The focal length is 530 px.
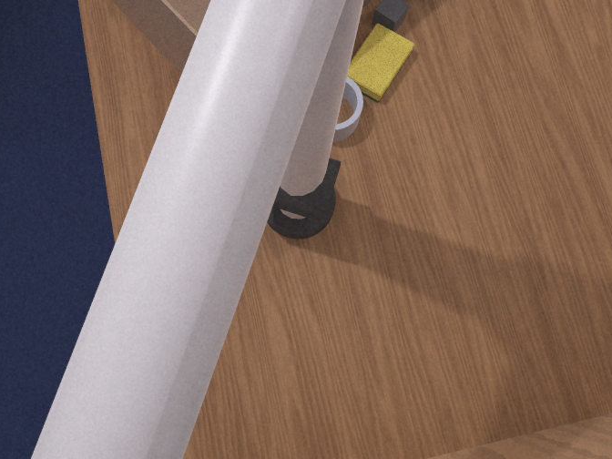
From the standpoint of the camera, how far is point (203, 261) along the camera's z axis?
0.766 ft

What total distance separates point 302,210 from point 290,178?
0.225 ft

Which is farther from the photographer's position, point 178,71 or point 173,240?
point 178,71

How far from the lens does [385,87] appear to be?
833 millimetres

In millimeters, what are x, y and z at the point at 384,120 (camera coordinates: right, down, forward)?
(125, -173, 849)

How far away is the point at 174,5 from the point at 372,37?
334mm

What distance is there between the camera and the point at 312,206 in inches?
26.60

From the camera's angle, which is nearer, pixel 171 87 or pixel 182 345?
pixel 182 345

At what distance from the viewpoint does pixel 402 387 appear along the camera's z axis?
75.9 cm

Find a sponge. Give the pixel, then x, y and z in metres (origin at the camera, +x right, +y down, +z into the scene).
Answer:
(379, 61), at (0.116, -0.265, 0.842)

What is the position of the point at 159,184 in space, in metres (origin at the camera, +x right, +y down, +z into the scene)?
(-0.066, -0.020, 0.238)

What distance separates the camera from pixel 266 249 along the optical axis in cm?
79.8

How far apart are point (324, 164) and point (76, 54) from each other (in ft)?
4.393

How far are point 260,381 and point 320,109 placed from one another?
1.410ft

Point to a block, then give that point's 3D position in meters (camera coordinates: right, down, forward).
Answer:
(391, 14), at (0.135, -0.342, 0.847)

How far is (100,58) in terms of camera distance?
862 millimetres

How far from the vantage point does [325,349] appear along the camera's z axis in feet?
2.519

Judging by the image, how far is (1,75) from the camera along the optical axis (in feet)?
5.293

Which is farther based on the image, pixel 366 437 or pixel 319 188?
pixel 366 437
